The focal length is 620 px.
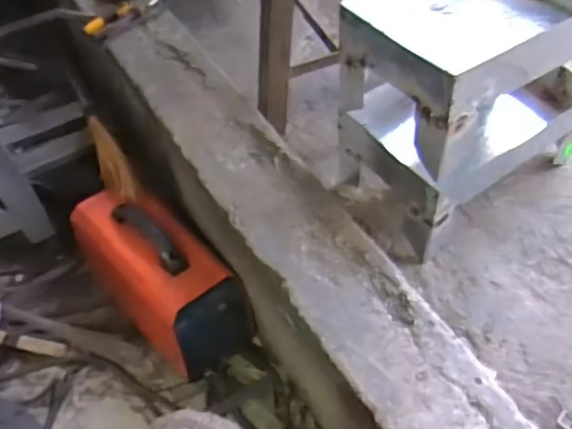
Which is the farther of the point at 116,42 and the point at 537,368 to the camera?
the point at 116,42

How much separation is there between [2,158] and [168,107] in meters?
0.320

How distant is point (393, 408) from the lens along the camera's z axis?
69.2 centimetres

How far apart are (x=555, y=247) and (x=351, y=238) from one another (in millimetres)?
355

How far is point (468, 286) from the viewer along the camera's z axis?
0.908m

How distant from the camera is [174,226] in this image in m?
1.077

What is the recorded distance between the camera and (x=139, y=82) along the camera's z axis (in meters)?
1.087

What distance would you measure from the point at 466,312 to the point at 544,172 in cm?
32.6

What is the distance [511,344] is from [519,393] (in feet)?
0.231

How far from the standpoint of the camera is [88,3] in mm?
1262

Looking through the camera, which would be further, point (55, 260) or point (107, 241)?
point (55, 260)

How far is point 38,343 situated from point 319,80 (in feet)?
2.341

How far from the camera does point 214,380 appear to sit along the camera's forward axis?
1099 mm

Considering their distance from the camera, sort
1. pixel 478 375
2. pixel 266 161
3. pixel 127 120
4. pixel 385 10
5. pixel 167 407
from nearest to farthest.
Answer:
pixel 478 375 → pixel 385 10 → pixel 266 161 → pixel 167 407 → pixel 127 120

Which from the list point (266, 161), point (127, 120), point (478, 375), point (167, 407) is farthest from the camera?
point (127, 120)

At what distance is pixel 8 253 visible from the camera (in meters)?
1.288

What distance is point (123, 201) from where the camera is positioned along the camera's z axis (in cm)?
110.9

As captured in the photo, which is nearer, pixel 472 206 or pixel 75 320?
pixel 472 206

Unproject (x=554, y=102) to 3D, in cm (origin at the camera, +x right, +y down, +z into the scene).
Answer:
(44.9, -18.8, 98.6)

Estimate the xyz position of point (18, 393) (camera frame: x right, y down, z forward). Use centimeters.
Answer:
(-45.8, 31.1, 115.5)

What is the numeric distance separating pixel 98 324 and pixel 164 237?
0.262 metres

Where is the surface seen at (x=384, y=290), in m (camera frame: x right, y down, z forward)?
(0.130, 0.099, 0.803)

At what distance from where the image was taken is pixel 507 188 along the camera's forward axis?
101.0cm
